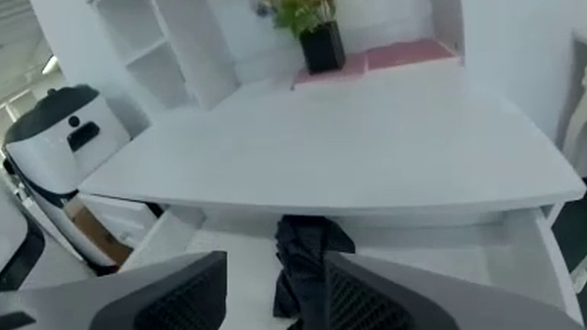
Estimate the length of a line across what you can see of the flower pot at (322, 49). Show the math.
Actual size ~ 9.5 cm
Edges: (303, 54), (340, 44)
Size in the image = sqrt((340 - 303)**2 + (54 - 44)**2) = 38 px
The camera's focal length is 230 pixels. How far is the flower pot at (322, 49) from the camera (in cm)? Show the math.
Depth = focal length * actual size / size in the image = 230 * 9.5 / 38 = 57.5 cm
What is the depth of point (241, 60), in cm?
80.9
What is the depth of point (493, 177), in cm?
18.7
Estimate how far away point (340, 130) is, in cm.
36.0
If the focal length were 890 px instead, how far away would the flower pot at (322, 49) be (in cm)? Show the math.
Depth = focal length * actual size / size in the image = 890 * 9.5 / 38 = 222.5 cm
